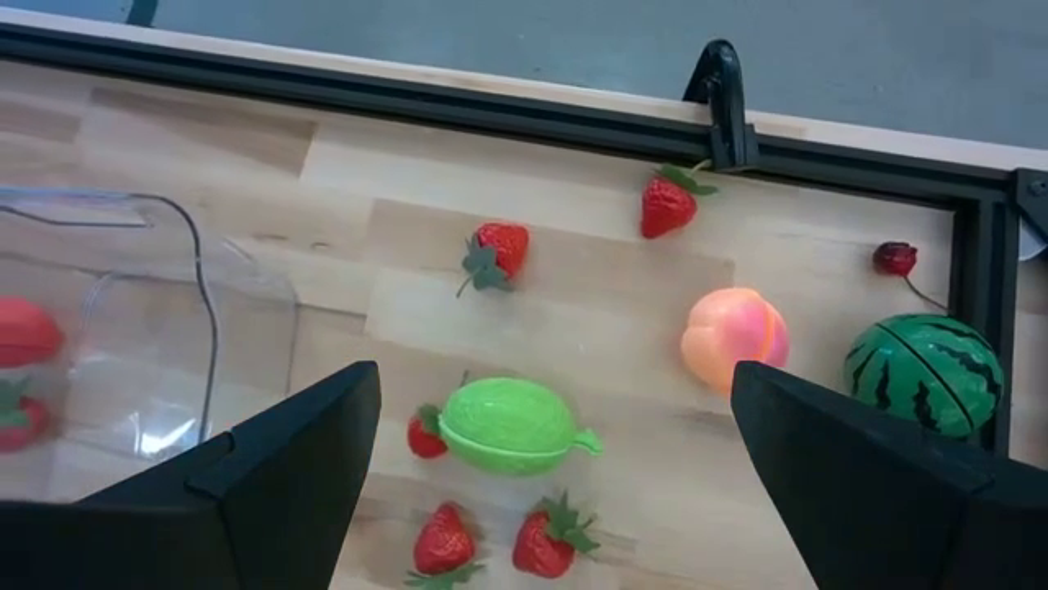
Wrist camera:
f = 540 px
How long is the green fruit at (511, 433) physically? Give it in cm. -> 7.0
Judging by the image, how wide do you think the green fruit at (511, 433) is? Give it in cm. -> 4.6
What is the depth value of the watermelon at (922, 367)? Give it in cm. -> 23.7
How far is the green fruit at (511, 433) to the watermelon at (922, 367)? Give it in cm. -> 19.0
